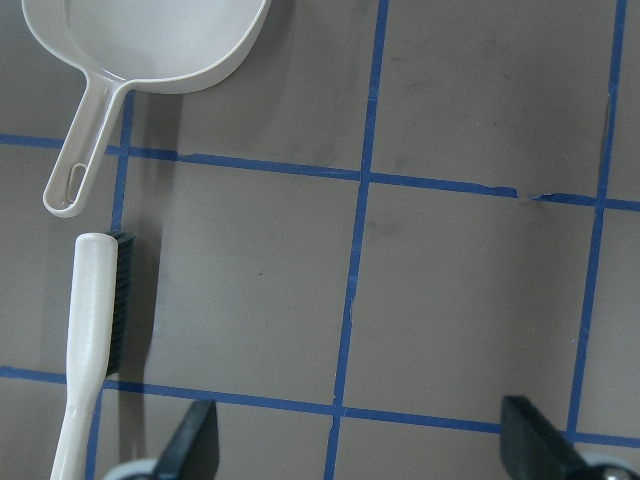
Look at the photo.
**Given the spot at pixel (93, 166) and the spot at pixel (528, 285), return the one closer to the camera.**
spot at pixel (93, 166)

**From the spot at pixel (429, 268), how far is the spot at pixel (254, 298), in inches? Number only.**
7.1

**How far is the spot at pixel (429, 268) from where the picture was taken, in inches? Number only.**
18.4

**Could you estimate how far the spot at pixel (398, 362) is from the camera, in inches? Number only.**
18.4

**From the viewpoint of this shot, is the spot at pixel (254, 298) under 8 inches away?**
nope

**Find the depth of the spot at pixel (196, 287). (Unit: inches) Number only.**
18.5

